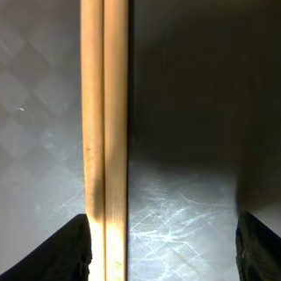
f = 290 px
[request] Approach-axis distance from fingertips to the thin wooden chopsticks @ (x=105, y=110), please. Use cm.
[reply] The thin wooden chopsticks @ (x=105, y=110): 1.9 centimetres.
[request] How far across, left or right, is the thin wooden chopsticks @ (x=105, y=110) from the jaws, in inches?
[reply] Approximately 0.7 inches left.
